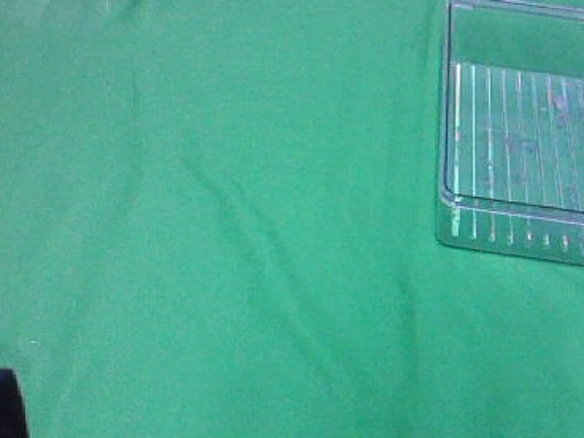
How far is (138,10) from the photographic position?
57.3 cm

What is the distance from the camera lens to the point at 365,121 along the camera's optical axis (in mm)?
516

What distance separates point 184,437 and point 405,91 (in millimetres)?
282

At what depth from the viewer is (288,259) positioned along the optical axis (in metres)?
0.443

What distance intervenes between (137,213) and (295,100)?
0.137 metres

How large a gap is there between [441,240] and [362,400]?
0.114m

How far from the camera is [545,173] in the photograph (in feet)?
1.627

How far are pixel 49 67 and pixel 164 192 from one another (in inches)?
5.28

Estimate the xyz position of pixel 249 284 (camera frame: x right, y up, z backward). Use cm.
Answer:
(-2.3, -3.6, -43.2)

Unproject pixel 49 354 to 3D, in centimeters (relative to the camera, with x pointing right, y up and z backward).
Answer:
(-12.0, -6.7, -40.0)

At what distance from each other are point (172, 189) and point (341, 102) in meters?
0.134

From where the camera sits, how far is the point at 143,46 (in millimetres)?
549

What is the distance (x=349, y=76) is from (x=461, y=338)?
0.698ft

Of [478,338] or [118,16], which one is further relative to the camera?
[118,16]

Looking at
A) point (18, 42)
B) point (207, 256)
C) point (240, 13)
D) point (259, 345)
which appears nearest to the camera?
point (259, 345)

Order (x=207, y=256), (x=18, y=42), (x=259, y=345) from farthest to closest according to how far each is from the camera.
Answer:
(x=18, y=42) → (x=207, y=256) → (x=259, y=345)

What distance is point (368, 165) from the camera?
492mm

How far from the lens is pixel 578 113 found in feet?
1.754

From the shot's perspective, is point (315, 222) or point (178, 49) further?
point (178, 49)

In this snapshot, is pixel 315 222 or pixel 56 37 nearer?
pixel 315 222

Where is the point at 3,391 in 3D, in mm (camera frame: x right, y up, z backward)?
(-41, -24, -115)

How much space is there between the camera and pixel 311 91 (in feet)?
1.744

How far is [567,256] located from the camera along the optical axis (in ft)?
1.477
